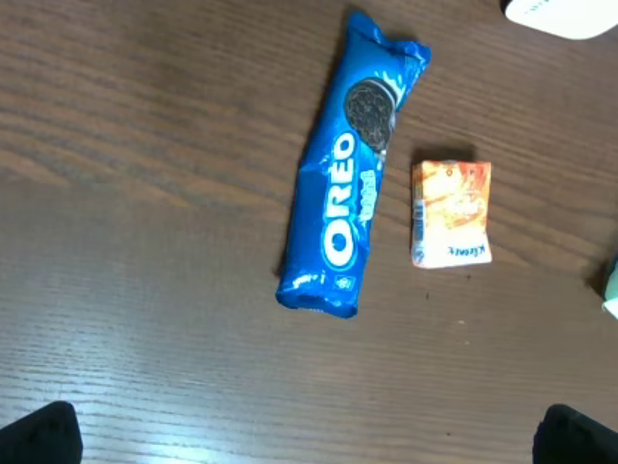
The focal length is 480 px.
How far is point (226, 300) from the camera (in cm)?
32.4
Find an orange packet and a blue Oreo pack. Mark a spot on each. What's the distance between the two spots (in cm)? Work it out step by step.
Orange packet: pixel (451, 183), depth ≈ 33.0 cm
Blue Oreo pack: pixel (382, 67), depth ≈ 30.8 cm
Offset across the image ≈ 8.8 cm
Depth offset = 33.0 − 30.8 = 2.2 cm
Total distance = √(offset across the image² + depth offset²) = √(8.8² + 2.2²) = 9.1 cm
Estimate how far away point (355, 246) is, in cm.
31.4
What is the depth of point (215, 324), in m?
0.323
